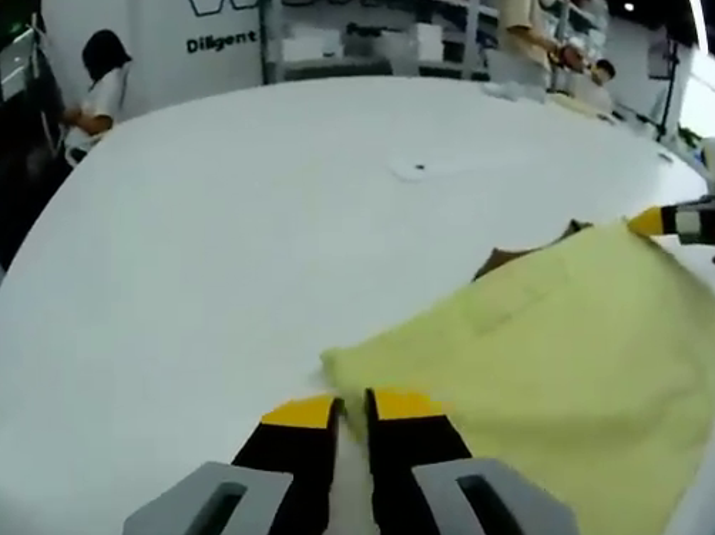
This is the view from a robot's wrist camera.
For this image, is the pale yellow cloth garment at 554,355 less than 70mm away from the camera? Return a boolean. false
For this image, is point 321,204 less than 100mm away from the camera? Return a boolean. false
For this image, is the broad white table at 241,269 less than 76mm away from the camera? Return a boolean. false
